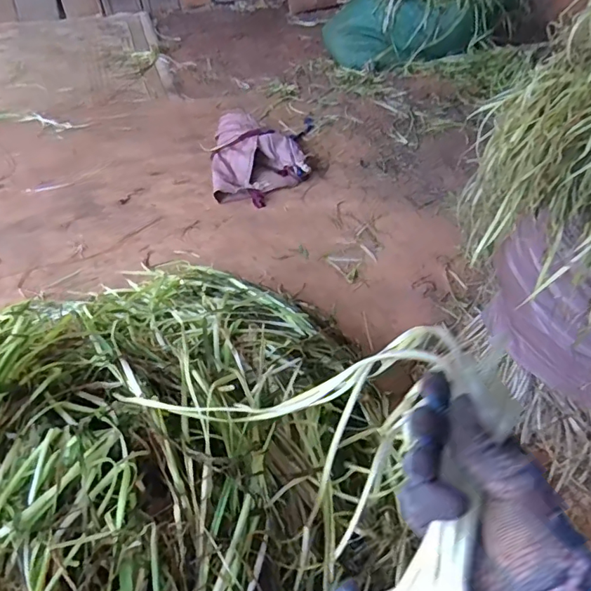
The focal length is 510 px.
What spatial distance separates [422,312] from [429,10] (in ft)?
5.02

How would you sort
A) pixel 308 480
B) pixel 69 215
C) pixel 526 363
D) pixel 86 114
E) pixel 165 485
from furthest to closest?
pixel 86 114
pixel 69 215
pixel 526 363
pixel 308 480
pixel 165 485

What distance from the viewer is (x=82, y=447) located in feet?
1.57

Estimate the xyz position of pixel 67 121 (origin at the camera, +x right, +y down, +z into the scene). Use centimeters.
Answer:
(-80.5, -61.4, 179.5)

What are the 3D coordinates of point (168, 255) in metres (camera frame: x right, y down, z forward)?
(-0.312, -0.097, 1.244)

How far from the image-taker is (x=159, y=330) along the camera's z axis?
799 millimetres

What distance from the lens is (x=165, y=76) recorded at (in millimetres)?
2128

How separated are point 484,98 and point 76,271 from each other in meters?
1.51

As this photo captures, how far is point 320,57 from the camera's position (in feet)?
7.30

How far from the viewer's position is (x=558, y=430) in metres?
0.83

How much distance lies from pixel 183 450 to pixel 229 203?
0.97 m

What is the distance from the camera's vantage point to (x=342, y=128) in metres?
1.75

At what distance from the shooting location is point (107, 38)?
8.104 feet

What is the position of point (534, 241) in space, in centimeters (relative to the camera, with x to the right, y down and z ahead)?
(37.1, -8.4, 78.9)

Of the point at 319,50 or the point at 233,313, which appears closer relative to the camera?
the point at 233,313

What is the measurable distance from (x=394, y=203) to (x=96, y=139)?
39.90 inches

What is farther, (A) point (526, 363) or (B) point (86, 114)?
(B) point (86, 114)

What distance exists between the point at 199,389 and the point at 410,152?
4.061 ft

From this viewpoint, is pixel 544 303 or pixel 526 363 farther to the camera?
pixel 526 363

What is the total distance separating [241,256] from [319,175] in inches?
17.77

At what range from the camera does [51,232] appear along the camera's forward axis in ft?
4.27

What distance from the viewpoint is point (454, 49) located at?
211.3 centimetres

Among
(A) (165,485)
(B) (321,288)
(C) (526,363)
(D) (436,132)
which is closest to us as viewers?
(A) (165,485)
